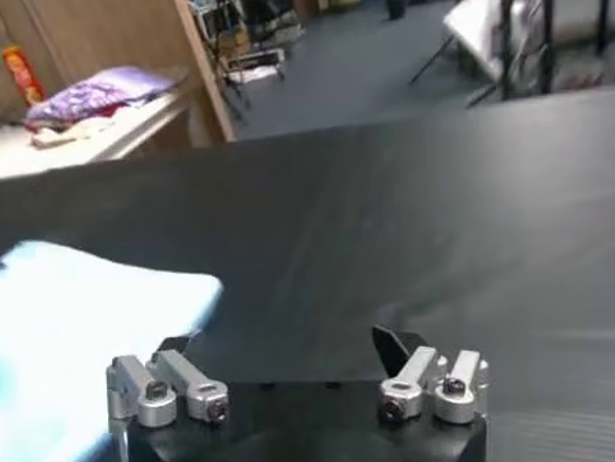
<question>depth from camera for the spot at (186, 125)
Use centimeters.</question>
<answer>126.5 centimetres</answer>
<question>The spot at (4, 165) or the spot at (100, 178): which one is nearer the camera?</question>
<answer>the spot at (100, 178)</answer>
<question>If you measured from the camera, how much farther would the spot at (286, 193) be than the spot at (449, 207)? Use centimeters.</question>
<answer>9.4 centimetres</answer>
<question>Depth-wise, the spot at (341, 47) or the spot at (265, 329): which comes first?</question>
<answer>the spot at (265, 329)</answer>
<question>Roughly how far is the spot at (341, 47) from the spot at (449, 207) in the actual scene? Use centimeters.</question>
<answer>475.8 centimetres</answer>
